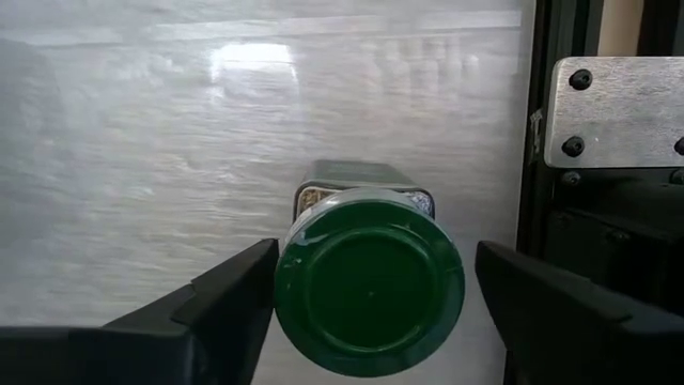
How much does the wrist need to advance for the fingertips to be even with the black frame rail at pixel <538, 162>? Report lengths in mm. 74 millimeters from the fingertips.
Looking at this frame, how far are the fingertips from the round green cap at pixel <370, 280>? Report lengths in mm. 32 millimeters away.
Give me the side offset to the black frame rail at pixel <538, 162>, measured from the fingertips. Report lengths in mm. I'd say 87 millimeters right.
